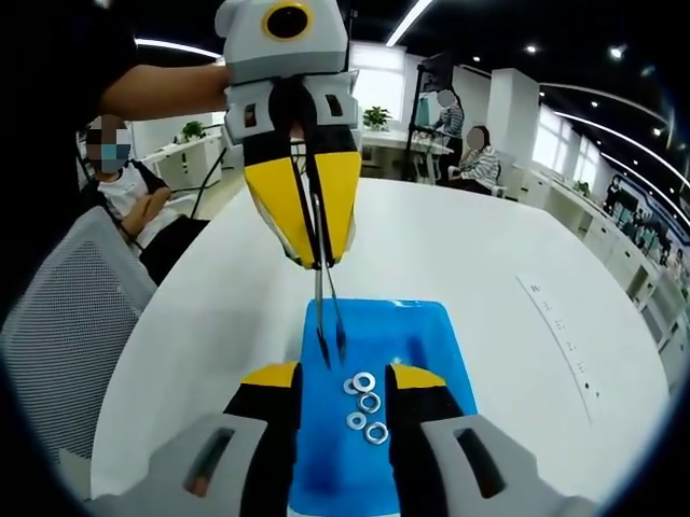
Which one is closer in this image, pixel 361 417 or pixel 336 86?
pixel 336 86

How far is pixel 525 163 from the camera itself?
2.960 metres

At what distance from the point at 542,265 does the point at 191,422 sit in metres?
0.618

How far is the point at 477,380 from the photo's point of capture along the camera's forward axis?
0.180 m

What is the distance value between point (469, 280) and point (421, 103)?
173.4 centimetres

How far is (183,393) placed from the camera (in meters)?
0.146

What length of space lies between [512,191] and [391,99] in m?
2.577

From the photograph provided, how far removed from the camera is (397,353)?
0.677 ft

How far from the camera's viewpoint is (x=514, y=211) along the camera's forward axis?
1.976ft

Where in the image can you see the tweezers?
(320,305)

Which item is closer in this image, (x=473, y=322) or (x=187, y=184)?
(x=473, y=322)

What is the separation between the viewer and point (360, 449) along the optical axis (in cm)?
13.1

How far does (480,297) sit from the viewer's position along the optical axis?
277 mm

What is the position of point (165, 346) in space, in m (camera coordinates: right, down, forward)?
(-0.201, 0.092, 0.180)

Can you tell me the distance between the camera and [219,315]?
228 mm

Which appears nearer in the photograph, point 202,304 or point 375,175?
point 202,304

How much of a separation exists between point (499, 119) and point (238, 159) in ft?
14.072

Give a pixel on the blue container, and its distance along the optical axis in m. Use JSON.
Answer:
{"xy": [431, 345], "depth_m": 0.192}

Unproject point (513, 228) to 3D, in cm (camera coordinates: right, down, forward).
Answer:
(44.6, -9.1, 48.5)
